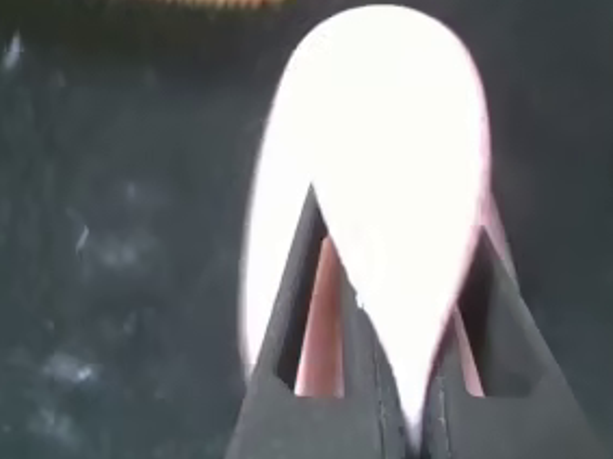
measured depth of the surface at (235, 5)	19.4 centimeters
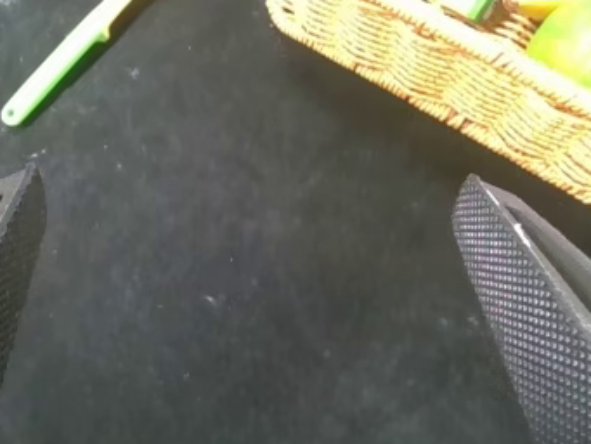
measured depth of the surface at (324, 424)	25.7 centimeters
